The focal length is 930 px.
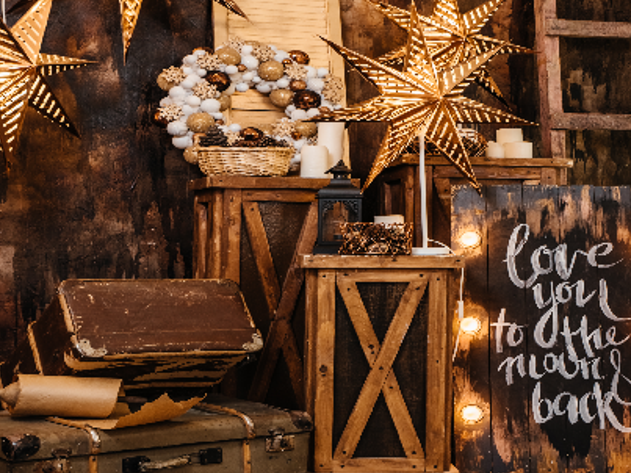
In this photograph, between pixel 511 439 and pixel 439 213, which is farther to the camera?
pixel 439 213

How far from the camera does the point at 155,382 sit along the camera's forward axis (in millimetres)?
3376

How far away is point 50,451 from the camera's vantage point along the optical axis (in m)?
2.80

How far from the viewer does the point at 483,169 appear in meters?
4.16

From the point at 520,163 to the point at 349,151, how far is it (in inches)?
36.9

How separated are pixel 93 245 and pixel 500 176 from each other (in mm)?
1892

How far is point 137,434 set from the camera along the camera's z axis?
2960mm

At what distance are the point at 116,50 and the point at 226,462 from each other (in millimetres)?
2136

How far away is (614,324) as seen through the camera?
11.6 ft

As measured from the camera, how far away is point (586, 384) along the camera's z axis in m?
3.51

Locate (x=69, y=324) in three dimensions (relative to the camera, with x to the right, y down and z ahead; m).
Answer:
(-0.83, 0.30, 3.14)

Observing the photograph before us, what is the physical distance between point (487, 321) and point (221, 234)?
3.76ft

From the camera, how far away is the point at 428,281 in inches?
133

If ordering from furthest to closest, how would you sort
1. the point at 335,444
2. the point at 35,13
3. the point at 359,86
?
the point at 359,86 → the point at 35,13 → the point at 335,444

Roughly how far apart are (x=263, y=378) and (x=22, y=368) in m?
0.97

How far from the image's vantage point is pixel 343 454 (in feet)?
10.9

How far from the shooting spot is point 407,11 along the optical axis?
4.57 meters

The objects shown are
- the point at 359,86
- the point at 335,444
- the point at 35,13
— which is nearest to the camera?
the point at 335,444

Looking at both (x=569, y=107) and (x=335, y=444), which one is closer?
(x=335, y=444)

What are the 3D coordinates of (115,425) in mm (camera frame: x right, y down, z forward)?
(-630, 594, 2921)

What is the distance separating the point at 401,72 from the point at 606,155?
1.99 m

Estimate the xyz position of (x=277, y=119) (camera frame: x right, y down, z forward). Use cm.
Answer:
(-18, -55, 434)

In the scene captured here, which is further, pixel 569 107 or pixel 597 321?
pixel 569 107
